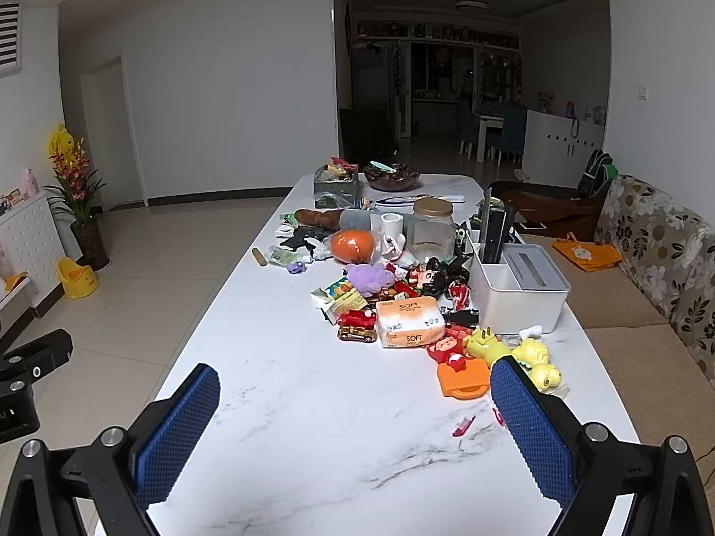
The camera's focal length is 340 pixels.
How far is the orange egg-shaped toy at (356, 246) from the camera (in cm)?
80.4
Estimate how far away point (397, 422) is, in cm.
45.1
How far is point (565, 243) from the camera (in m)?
1.62
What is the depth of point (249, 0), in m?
2.39
